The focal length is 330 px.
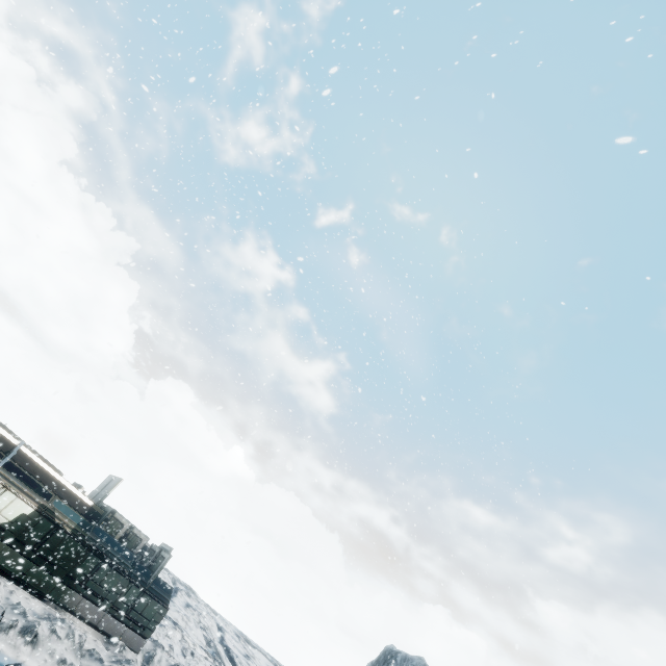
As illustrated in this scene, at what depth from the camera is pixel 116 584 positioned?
21.0 metres

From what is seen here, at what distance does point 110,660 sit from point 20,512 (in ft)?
31.7

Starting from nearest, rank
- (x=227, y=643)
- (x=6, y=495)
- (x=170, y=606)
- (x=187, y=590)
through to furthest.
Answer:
1. (x=6, y=495)
2. (x=170, y=606)
3. (x=227, y=643)
4. (x=187, y=590)

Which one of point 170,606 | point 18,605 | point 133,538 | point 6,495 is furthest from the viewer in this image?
point 170,606

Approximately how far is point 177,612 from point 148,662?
16.7m

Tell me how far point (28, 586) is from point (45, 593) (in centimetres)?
100

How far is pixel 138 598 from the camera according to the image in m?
21.7

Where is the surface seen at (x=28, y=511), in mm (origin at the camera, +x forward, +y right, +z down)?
(18797, -17182, 10074)

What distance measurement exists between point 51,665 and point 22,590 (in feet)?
17.1

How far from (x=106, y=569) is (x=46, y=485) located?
6519 mm

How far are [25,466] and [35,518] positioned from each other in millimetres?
3550

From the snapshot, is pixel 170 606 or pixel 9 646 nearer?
pixel 9 646

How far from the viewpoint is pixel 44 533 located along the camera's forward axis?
1908 centimetres

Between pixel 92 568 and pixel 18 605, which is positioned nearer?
pixel 18 605

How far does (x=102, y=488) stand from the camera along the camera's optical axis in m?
27.6

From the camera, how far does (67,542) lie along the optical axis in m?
19.7

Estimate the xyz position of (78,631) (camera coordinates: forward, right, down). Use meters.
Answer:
(17.50, -13.37, 15.67)

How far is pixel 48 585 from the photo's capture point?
61.7ft

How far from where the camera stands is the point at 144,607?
21.8 m

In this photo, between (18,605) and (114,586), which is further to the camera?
(114,586)

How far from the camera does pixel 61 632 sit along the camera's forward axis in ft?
54.0

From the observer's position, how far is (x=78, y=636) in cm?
1711

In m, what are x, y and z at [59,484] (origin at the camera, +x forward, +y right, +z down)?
(22.00, -18.05, 10.00)
